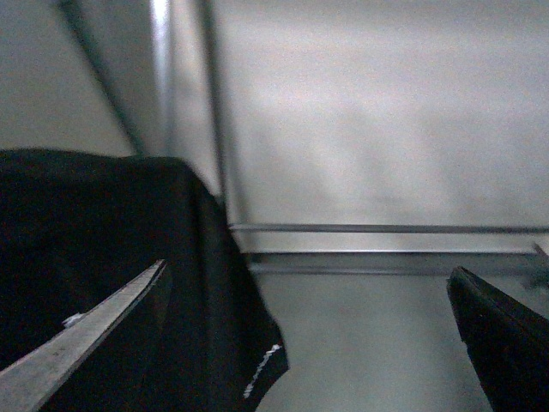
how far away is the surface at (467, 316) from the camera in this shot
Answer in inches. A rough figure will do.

Its depth is about 4 inches.

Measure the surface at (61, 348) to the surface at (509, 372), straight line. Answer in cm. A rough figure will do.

Looks like 9 centimetres.

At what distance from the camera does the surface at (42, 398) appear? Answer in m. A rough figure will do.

Close to 0.05 metres.

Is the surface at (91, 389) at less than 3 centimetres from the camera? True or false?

false

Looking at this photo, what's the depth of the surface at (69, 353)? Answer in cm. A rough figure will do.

Somewhere near 6 centimetres.

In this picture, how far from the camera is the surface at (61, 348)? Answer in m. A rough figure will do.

It's about 0.06 metres away.

